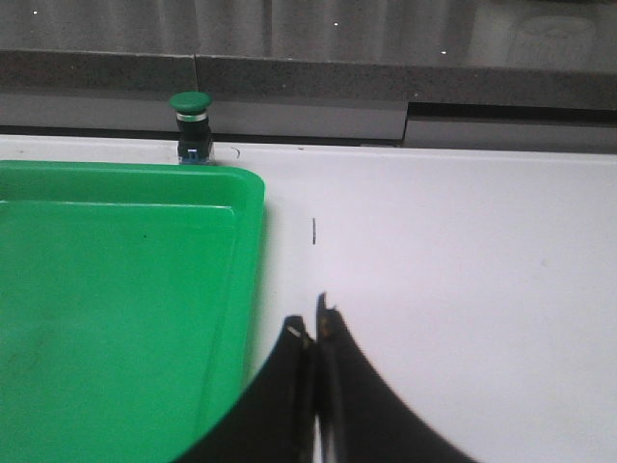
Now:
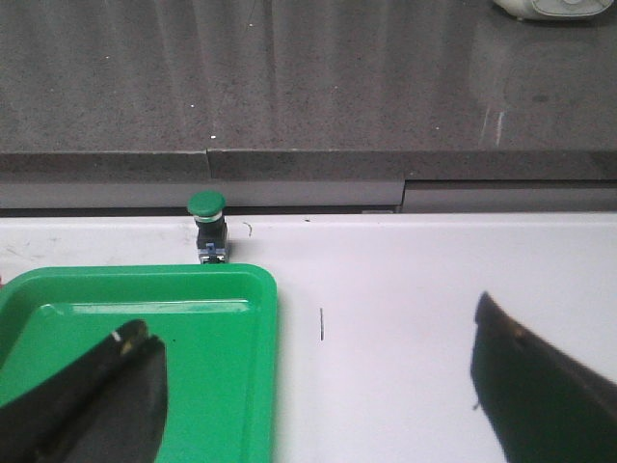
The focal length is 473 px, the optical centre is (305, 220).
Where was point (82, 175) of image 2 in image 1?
[56, 80]
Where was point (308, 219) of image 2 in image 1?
[301, 148]
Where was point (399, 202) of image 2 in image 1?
[400, 136]
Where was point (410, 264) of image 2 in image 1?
[412, 186]
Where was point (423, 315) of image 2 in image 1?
[428, 228]
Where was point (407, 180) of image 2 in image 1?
[410, 104]
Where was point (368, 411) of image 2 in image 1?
[365, 307]
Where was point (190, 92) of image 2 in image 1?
[181, 19]
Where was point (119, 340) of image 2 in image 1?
on the gripper
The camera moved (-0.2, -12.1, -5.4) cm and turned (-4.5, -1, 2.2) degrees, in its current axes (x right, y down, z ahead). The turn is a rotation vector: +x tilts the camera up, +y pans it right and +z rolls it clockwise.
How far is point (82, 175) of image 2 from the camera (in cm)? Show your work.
In image 1: (56, 80)
Lens distortion: small
With the camera's turn undone = (56, 80) rotated by (4.5, 1, -2.2) degrees = (54, 50)
Disparity in y = 50 - 175 = -125 px
Pixels from centre = 50 - 220 = -170 px
Depth = (focal length · move down - pixels from centre · move ahead) / disparity = (473 · (-12.1) - (-170) · (-5.4)) / (-125) = (-5723.3 - 918) / (-125) = -6641.3 / (-125) = 53.1 cm
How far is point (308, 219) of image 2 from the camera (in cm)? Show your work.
In image 1: (301, 148)
Lens distortion: small
With the camera's turn undone = (301, 148) rotated by (4.5, 1, -2.2) degrees = (306, 110)
Disparity in y = 110 - 219 = -109 px
Pixels from centre = 110 - 220 = -110 px
Depth = (focal length · move down - pixels from centre · move ahead) / disparity = (473 · (-12.1) - (-110) · (-5.4)) / (-109) = (-5723.3 - 594) / (-109) = -6317.3 / (-109) = 58.0 cm
